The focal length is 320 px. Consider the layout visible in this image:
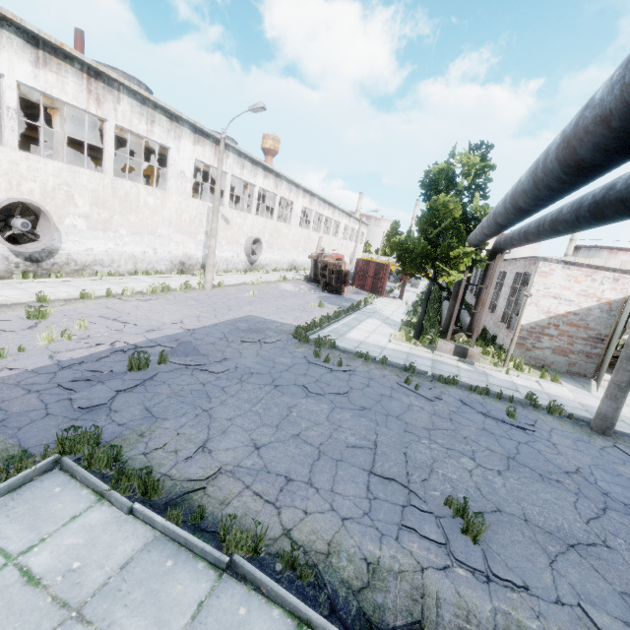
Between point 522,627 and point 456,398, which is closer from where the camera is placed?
point 522,627

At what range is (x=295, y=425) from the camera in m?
6.73

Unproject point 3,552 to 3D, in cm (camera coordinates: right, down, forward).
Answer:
(-339, 258, 342)

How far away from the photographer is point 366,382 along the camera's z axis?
9641mm

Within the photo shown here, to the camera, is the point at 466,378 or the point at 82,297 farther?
the point at 82,297

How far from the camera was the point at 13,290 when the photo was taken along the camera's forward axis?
1238cm

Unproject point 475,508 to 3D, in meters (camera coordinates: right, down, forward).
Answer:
(2.70, 3.25, 5.29)

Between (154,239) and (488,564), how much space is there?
2180 cm

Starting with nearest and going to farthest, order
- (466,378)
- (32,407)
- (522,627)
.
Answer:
(522,627) < (32,407) < (466,378)

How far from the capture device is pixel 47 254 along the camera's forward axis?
48.9 ft

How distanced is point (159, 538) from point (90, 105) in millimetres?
19097

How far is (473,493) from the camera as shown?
5.63 m

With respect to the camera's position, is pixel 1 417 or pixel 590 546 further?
pixel 1 417

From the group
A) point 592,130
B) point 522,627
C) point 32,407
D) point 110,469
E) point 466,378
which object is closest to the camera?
point 592,130

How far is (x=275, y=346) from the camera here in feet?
37.5

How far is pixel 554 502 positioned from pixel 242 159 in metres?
28.0

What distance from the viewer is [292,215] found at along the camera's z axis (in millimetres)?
36531

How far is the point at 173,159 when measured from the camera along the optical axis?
1998cm

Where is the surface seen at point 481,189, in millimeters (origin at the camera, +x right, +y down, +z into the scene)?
(7478, -5625, 14117)

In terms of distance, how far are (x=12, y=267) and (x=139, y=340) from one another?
9295mm

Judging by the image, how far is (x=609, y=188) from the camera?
405cm

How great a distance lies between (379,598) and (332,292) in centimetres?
2341

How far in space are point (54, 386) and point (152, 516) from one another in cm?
442
